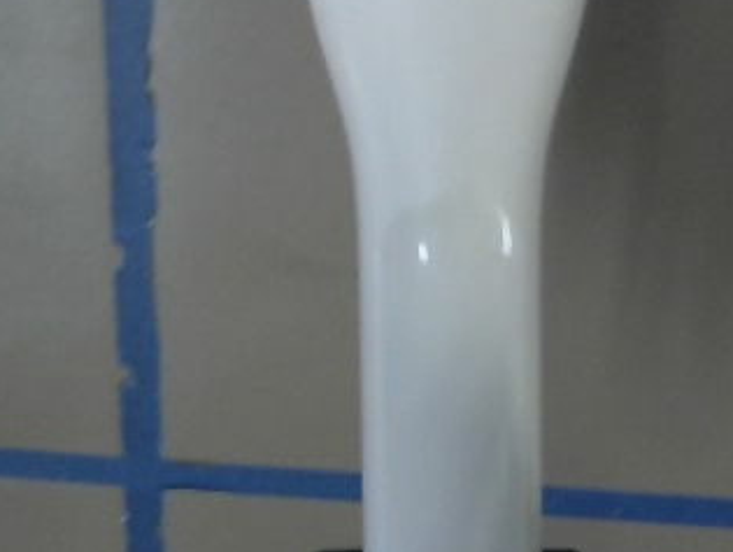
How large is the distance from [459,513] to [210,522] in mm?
158

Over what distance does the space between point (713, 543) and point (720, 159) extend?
0.112m

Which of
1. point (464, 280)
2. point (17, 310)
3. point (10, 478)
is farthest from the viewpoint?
point (10, 478)

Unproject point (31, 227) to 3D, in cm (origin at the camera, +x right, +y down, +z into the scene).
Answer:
(-7.3, -1.1, 23.5)

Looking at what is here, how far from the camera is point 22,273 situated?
0.242m

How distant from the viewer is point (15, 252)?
0.784ft

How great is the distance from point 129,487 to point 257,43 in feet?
0.407

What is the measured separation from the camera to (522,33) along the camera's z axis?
0.125 m

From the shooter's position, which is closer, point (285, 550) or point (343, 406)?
point (343, 406)

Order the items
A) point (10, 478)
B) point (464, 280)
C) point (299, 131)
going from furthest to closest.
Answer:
point (10, 478), point (299, 131), point (464, 280)

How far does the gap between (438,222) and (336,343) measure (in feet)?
0.408

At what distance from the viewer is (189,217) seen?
23.3 centimetres

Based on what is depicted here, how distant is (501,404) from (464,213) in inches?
0.97

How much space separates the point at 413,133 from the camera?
127mm

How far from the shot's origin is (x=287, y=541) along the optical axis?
0.284 metres

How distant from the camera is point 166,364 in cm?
25.5

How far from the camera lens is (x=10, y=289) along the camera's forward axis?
244 mm

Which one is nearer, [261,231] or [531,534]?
[531,534]

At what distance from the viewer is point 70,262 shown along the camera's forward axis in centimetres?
24.0

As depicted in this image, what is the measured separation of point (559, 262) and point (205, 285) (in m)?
0.079

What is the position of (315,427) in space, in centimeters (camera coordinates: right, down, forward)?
(-1.2, 3.7, 26.4)

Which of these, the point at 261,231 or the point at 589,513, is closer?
the point at 261,231

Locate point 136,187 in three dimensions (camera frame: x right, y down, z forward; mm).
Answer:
(-49, -19, 229)
